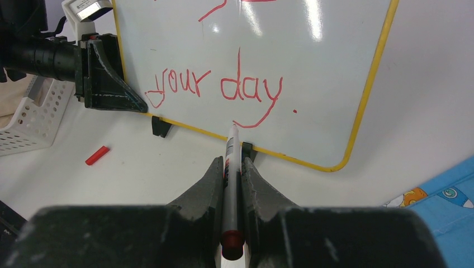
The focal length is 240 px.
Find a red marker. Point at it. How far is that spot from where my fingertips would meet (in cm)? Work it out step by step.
Where the fingertips would meet: at (233, 162), depth ≈ 15.0 cm
Red marker: at (103, 151), depth ≈ 40.9 cm
Forward = object depth - fingertip depth = 40.9 - 15.0 = 25.9 cm
Right of the fingertips ≈ -22.4 cm
Down from the fingertips ≈ 1.1 cm
Straight-line distance = sqrt(forward^2 + right^2 + down^2) = sqrt(25.9^2 + (-22.4)^2 + 1.1^2) = 34.3 cm
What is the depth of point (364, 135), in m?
0.315
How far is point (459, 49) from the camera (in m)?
0.341
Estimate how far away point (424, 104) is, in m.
0.315
